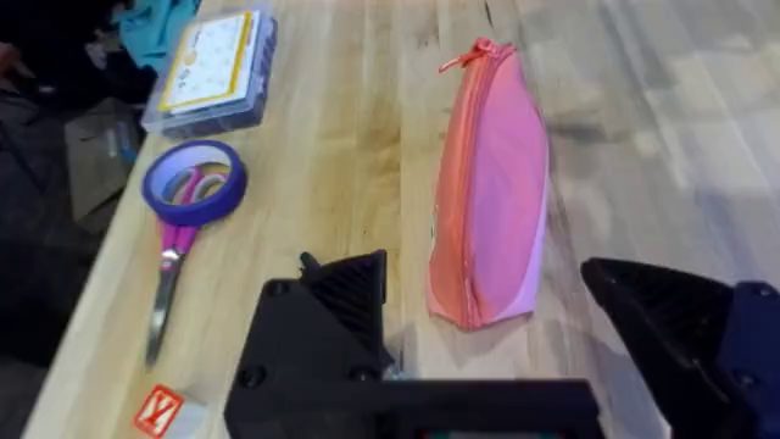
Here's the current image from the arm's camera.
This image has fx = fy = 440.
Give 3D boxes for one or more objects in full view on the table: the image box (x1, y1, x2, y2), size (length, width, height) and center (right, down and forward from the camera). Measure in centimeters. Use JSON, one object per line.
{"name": "pink pencil case", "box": [427, 38, 548, 329], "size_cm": [20.7, 7.7, 9.7], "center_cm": [7.6, -2.6, 33.2]}

